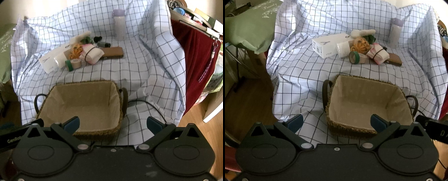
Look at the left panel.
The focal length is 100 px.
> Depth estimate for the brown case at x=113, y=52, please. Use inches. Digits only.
16.3
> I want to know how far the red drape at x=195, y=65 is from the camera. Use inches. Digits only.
10.7
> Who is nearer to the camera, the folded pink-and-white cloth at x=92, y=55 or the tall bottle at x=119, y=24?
folded pink-and-white cloth
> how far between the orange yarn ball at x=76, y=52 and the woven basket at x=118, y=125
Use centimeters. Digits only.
35.3
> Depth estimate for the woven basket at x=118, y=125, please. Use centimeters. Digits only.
22.7
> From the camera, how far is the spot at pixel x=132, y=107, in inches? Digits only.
12.7
